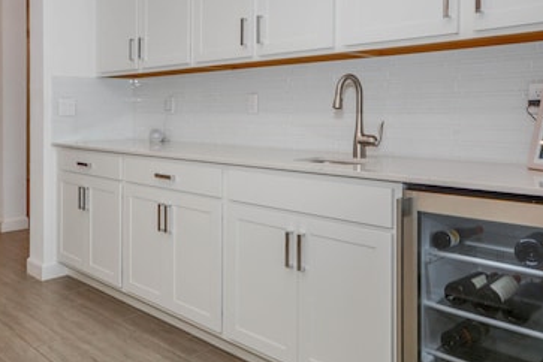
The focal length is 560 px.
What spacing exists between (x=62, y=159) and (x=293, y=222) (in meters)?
2.16

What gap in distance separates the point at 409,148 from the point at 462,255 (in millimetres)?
833

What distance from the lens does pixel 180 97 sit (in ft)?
12.4

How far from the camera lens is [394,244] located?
1887 millimetres

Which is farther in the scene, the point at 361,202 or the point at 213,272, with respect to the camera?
the point at 213,272

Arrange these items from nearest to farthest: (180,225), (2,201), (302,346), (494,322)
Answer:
(494,322) → (302,346) → (180,225) → (2,201)

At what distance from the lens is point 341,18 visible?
238 cm

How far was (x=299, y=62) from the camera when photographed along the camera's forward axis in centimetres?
284

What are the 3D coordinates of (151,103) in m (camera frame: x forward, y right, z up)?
(3.99, -0.86, 0.55)

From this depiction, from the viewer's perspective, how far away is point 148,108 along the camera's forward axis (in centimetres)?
402

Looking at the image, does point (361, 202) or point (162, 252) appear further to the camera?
point (162, 252)

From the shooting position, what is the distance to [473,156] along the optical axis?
232 cm

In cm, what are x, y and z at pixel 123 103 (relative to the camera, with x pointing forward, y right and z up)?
(409, -110, 57)

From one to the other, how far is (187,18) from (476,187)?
6.66ft

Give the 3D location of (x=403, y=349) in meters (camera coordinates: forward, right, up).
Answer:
(1.86, 0.43, -0.56)

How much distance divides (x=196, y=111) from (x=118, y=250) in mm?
1047

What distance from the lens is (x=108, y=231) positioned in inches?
129

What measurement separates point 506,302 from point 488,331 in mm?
137

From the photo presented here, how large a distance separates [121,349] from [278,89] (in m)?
1.60

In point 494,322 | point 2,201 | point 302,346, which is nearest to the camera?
point 494,322

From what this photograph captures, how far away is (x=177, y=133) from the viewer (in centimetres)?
379

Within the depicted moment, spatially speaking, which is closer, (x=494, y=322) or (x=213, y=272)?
(x=494, y=322)

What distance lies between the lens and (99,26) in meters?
3.87
